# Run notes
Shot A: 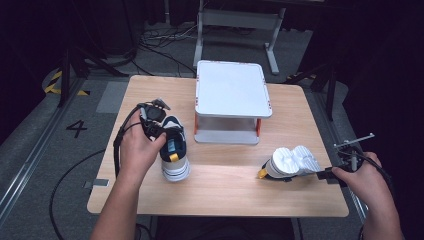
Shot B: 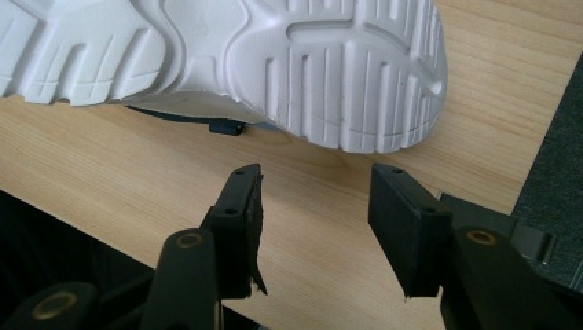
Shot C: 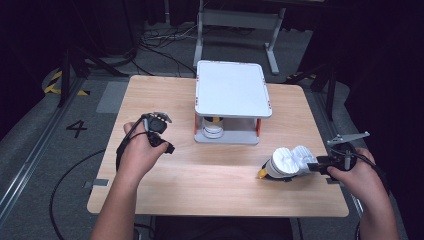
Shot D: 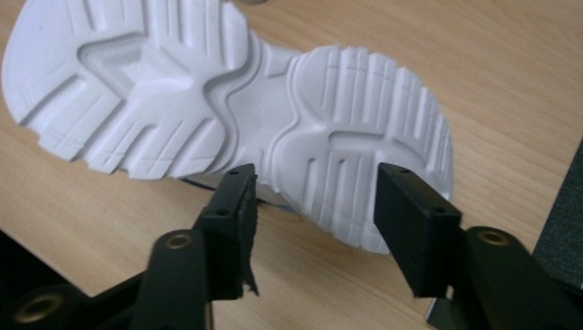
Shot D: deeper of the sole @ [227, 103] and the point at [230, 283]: sole @ [227, 103]
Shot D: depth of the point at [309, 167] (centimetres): 13.5
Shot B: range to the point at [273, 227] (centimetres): 19.8
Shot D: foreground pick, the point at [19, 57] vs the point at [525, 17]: point at [19, 57]
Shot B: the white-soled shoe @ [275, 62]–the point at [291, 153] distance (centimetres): 8.5
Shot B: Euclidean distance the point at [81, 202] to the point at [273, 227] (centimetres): 14.5
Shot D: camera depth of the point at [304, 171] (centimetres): 13.3
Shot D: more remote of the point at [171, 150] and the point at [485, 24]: point at [485, 24]
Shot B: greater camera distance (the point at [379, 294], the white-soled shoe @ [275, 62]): point at [379, 294]
